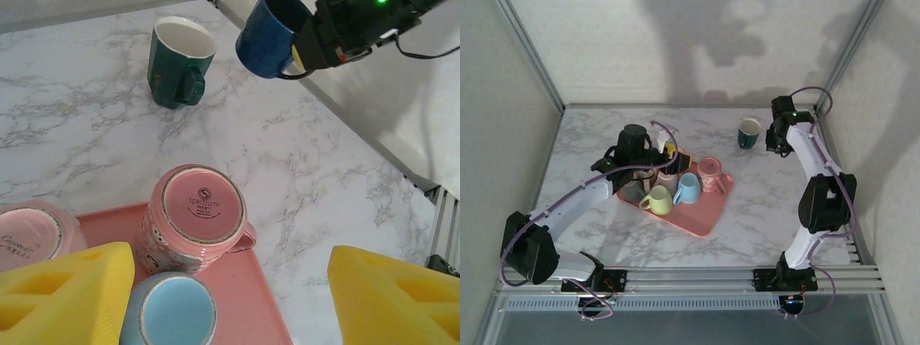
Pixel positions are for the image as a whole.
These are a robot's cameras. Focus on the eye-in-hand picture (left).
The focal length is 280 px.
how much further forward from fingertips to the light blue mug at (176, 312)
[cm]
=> 5.6cm
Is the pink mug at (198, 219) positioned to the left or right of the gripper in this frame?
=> Left
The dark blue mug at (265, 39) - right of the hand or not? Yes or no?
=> Yes
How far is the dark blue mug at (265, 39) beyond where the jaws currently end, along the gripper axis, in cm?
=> 32.7cm
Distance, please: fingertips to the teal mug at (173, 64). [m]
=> 0.321m
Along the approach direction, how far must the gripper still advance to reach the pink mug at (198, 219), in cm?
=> 11.5cm
